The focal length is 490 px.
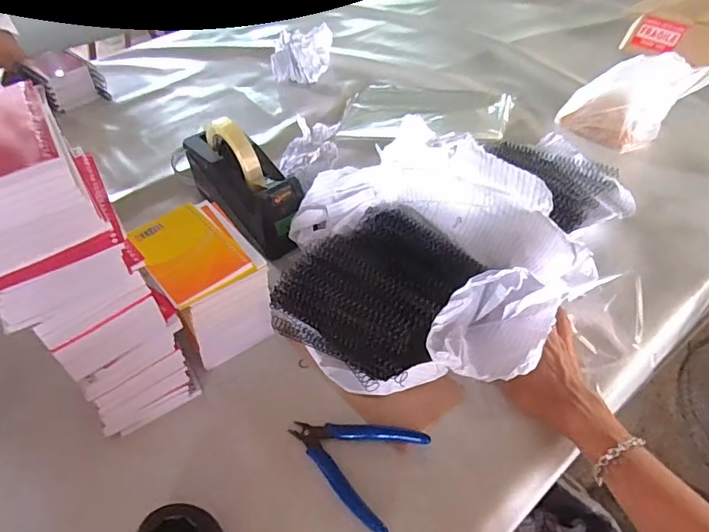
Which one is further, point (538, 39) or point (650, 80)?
point (538, 39)

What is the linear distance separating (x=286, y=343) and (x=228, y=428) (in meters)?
0.104

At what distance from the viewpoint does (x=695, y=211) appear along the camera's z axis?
603 millimetres

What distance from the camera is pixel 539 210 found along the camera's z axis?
494 millimetres

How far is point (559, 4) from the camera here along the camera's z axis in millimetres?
1111

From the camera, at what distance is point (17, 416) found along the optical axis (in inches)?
19.12

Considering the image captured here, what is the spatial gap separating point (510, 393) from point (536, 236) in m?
0.158

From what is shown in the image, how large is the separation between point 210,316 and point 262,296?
0.053 metres

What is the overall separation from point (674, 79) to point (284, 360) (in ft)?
2.037

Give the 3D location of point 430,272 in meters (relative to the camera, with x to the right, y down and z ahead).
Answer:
(0.079, 0.007, 0.515)

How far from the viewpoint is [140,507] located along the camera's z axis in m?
0.428

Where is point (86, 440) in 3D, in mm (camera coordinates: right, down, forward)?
(-256, 167, 473)

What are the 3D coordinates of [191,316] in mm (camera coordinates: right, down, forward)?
(-151, 47, 456)

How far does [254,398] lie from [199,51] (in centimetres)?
81.8

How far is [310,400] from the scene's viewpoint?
0.473 metres

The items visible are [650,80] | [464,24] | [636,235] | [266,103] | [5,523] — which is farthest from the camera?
[464,24]

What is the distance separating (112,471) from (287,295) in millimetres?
226

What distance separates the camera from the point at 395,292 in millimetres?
482

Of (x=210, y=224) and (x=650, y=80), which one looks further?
(x=650, y=80)

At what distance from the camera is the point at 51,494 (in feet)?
1.443

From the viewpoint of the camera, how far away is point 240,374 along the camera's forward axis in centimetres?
50.2

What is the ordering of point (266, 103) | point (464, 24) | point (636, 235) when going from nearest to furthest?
1. point (636, 235)
2. point (266, 103)
3. point (464, 24)

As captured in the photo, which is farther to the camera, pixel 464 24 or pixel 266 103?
pixel 464 24
